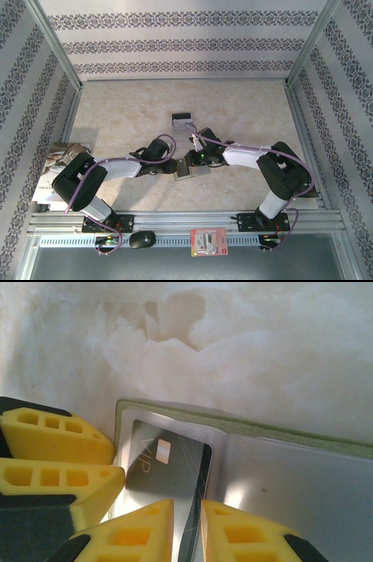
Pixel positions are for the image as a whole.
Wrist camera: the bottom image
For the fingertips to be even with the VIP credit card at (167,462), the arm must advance 0.032 metres.
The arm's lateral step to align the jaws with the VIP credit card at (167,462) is 0.011 metres left.
